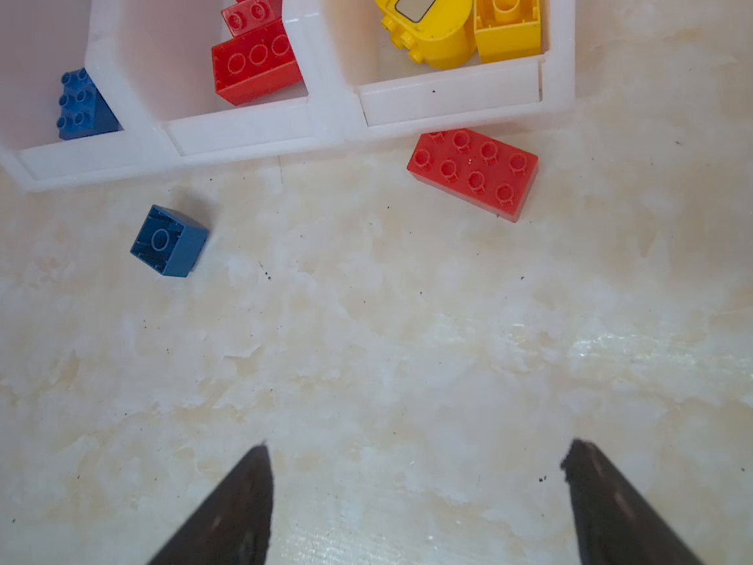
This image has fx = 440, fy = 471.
To tow the loose blue lego at (168,240) further from the centre of the photo, which side of it should the rope be tied to, left or right? -> Left.
Sideways bump of the loose blue lego at (168,240) with the gripper: leading edge is left or right, camera view? -> Left.
